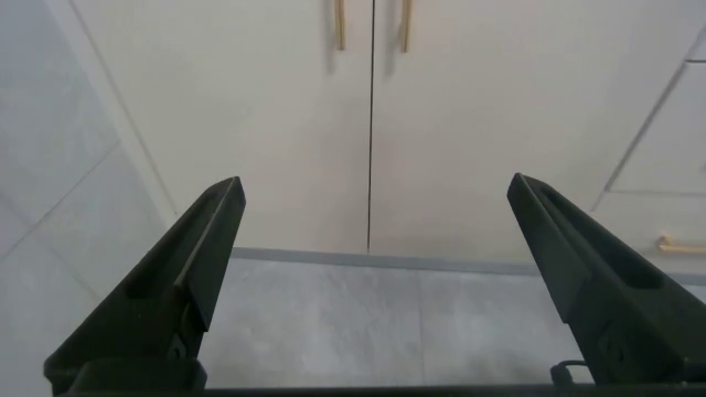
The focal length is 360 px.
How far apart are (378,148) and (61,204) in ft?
1.518

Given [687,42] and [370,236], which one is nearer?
[687,42]

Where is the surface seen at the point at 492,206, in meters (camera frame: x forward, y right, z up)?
(0.625, 0.249, -0.004)

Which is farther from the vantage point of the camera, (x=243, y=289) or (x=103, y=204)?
(x=243, y=289)

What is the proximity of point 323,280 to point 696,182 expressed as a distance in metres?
0.696

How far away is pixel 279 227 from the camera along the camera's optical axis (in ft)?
2.338

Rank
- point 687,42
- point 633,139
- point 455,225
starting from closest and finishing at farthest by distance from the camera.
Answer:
1. point 687,42
2. point 633,139
3. point 455,225

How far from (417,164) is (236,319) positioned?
0.499 meters

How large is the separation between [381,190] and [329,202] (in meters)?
0.099

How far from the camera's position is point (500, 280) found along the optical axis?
81.6cm

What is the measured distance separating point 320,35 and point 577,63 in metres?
0.325

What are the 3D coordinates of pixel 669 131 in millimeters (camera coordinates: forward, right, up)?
(499, 453, 103)

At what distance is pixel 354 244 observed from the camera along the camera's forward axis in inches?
28.69

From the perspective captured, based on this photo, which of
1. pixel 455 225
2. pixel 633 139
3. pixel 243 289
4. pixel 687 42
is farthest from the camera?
pixel 243 289

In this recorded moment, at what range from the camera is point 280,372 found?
2.244 feet

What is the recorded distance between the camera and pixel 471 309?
76.9 cm

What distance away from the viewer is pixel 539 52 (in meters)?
0.440

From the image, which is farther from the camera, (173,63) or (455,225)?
(455,225)

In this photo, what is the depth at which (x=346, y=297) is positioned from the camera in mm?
794

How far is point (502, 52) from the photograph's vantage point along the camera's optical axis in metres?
0.443

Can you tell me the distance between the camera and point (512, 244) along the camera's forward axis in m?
0.687

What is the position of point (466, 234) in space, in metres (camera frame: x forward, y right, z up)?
(0.680, 0.220, -0.057)

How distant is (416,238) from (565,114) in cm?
33.1
